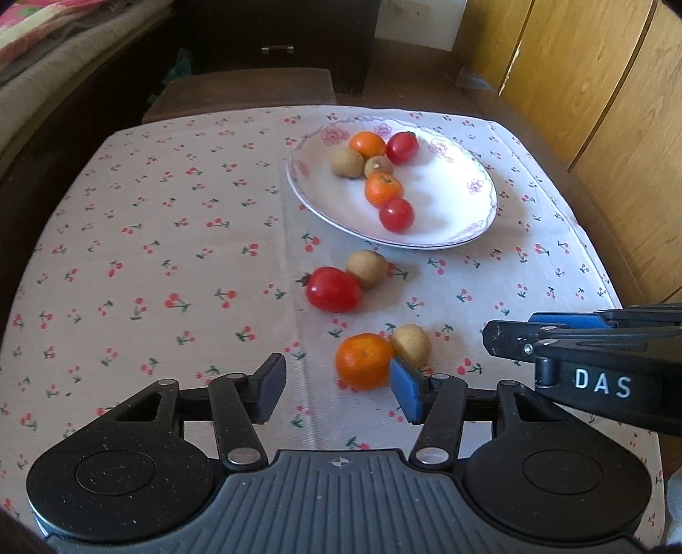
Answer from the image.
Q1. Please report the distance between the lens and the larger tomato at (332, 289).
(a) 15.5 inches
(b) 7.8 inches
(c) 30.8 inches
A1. b

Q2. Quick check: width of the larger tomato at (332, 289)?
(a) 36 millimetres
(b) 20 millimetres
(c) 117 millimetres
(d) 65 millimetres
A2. a

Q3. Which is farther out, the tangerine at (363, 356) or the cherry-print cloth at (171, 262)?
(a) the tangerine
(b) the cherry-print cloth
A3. b

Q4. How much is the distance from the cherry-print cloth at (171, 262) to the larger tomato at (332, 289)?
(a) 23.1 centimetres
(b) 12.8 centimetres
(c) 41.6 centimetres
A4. b

